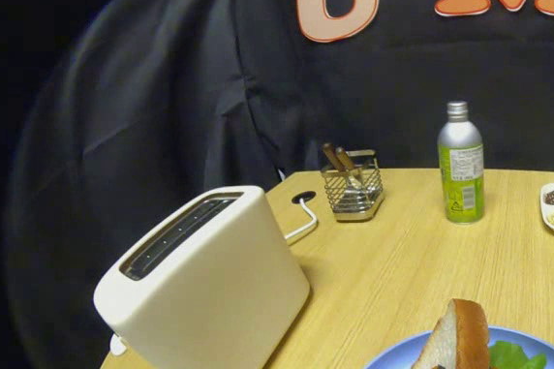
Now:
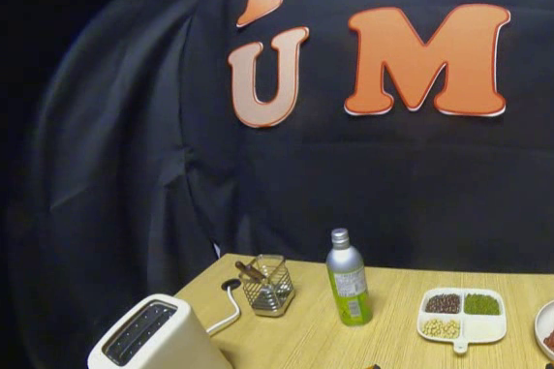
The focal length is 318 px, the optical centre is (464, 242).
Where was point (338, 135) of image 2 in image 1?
[426, 39]
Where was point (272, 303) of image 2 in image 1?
[359, 204]
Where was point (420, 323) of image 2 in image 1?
[546, 216]
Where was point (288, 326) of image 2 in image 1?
[379, 231]
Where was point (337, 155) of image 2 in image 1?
[428, 58]
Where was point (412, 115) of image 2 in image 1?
[511, 16]
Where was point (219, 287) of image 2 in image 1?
[290, 200]
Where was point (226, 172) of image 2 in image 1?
[291, 96]
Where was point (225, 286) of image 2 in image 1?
[297, 199]
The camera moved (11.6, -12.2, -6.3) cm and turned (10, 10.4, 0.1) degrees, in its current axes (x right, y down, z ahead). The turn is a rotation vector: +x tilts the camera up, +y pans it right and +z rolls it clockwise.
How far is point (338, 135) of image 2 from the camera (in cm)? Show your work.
Match in image 1: (426, 39)
Lens distortion: too large to triangulate
Depth ≈ 68.6 cm
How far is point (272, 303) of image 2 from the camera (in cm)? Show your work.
Match in image 1: (359, 204)
Lens distortion: too large to triangulate
Depth ≈ 52.3 cm
